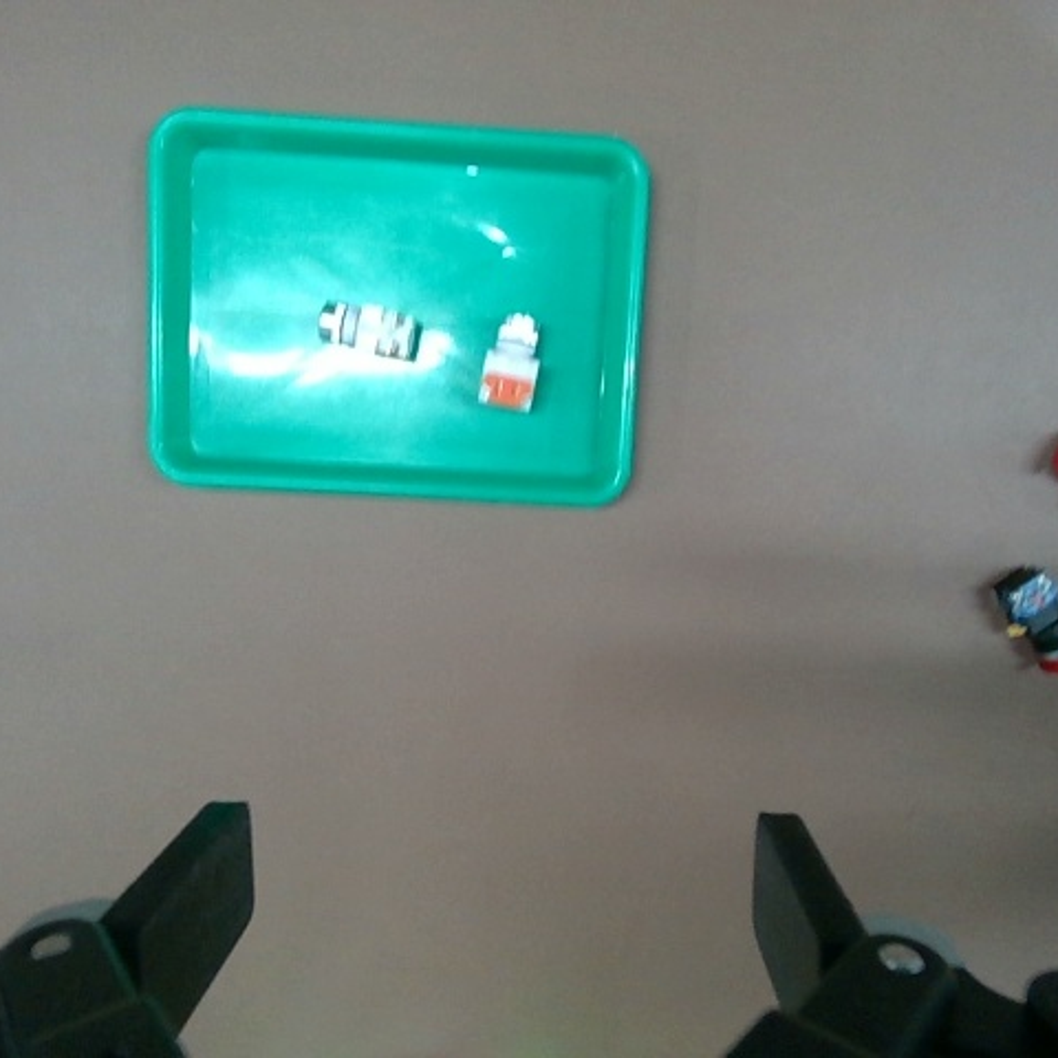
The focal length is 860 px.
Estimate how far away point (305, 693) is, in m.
0.640
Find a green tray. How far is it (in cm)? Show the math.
Location: (459, 230)
Opposite edges: (154, 295), (638, 320)
Apparent size = √((638 - 154)² + (320 - 295)²) = 485 px
True size ≈ 33.4 cm
Distance from the camera = focal length · true size / apparent size = 860 · 33.4 / 485 = 59.2 cm
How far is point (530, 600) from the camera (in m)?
0.641
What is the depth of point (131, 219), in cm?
59.1
